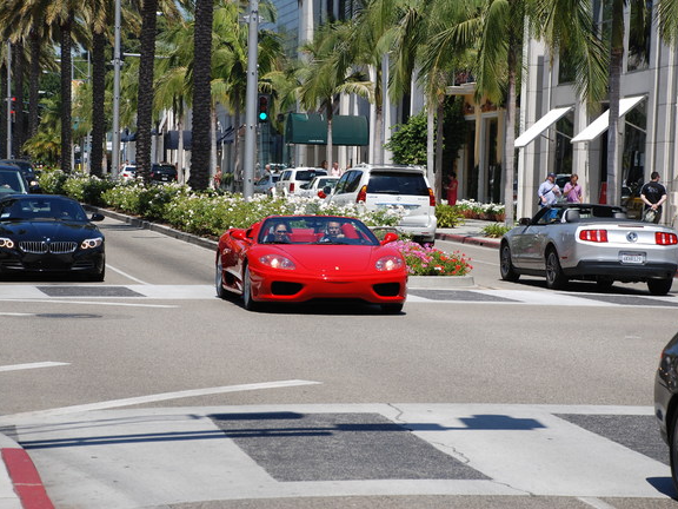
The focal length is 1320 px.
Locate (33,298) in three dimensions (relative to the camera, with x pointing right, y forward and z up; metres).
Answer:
(-4.17, 17.94, -0.60)

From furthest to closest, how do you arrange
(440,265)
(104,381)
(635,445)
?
(440,265) → (104,381) → (635,445)

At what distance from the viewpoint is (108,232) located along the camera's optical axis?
36273 millimetres

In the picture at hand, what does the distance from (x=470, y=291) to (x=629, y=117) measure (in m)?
23.5

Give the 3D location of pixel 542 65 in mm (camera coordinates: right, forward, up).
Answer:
(7854, 50956, 7308)

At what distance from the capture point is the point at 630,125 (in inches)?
1667

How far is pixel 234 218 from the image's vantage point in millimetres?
29595

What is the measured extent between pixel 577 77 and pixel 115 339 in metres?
26.4

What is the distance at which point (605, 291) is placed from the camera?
2247 cm

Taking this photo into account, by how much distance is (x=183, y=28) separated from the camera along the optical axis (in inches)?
2641

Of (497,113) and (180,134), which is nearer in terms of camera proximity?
(497,113)

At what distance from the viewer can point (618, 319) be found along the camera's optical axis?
16960mm

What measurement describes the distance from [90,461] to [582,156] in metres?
39.3

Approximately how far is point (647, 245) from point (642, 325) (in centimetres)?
517

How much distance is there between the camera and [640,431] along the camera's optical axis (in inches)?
349

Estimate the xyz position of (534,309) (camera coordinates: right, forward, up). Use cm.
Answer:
(271, 1824, -76)

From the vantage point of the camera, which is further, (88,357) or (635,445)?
(88,357)

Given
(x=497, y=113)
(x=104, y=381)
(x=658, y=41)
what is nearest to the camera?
(x=104, y=381)

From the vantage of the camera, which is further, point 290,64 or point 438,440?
point 290,64

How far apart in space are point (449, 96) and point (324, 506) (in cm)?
5462

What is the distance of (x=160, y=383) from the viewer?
35.1 ft

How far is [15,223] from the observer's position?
68.7 feet

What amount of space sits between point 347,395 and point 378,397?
250 millimetres
